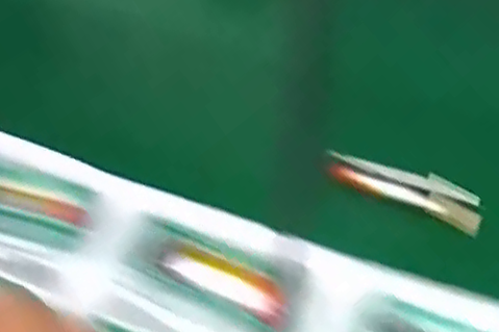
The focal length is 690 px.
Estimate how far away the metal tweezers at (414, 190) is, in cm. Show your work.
Edges: (327, 156), (482, 218)
True span across the line of sight ≈ 9.5 cm
Span in the image = √((482 - 327)² + (218 - 156)²) = 167 px
Depth = focal length × true span / span in the image = 690 × 9.5 / 167 = 39.3 cm
